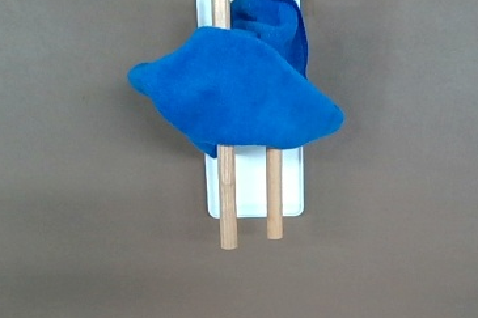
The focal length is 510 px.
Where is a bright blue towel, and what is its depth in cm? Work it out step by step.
Pixel: (232, 87)
Opposite edges: (202, 28), (284, 148)
Apparent size = sqrt((284 - 202)^2 + (148 - 28)^2) = 145 px
True size: about 11.8 cm
Distance from the camera = focal length * true size / apparent size = 510 * 11.8 / 145 = 41.5 cm
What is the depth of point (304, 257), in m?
0.58
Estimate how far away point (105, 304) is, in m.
0.59
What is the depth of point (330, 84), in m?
0.54
